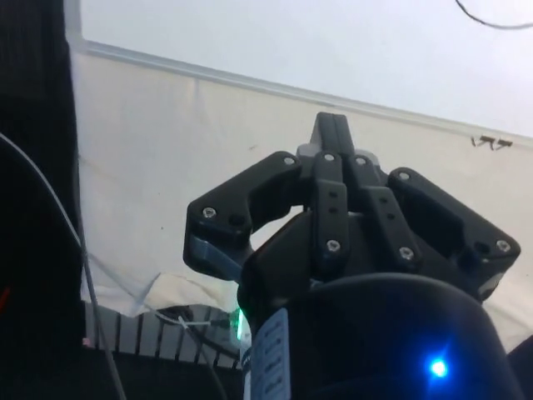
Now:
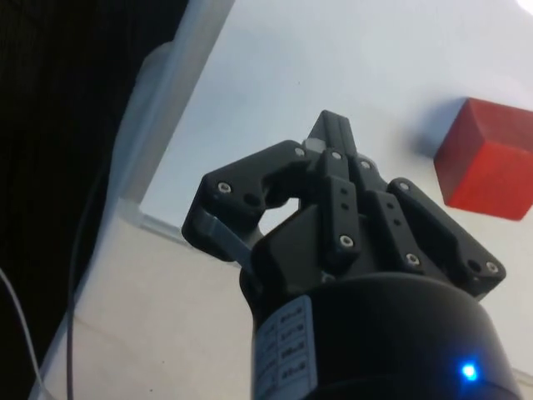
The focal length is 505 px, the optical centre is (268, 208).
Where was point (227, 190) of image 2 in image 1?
moved
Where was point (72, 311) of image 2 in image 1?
[77, 167]
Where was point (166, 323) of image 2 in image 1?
[145, 159]
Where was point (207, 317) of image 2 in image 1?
[171, 144]
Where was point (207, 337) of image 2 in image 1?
[180, 166]
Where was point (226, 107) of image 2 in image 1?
out of view
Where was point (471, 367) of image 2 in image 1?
on the gripper
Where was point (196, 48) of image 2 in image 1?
out of view
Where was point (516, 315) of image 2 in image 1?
[395, 69]
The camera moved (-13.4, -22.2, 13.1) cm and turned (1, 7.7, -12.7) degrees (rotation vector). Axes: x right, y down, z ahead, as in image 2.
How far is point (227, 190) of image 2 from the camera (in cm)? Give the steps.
Match in image 1: it moved, so can't triangulate
Depth ≈ 15.4 cm
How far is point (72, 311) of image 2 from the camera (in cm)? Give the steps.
Match in image 1: (77, 167)
Lens distortion: small
Corrected for the turn = (77, 167) rotated by (-1, -7.7, 12.7) degrees = (10, 122)
Disparity in y = 122 − 311 = -189 px
Pixels from centre = 122 − 208 = -86 px
Depth = (focal length × move down − pixels from centre × move ahead) / disparity = (505 × (-22.2) − (-86) × 13.1) / (-189) = (-11211 − (-1126.6)) / (-189) = -10084.4 / (-189) = 53.4 cm
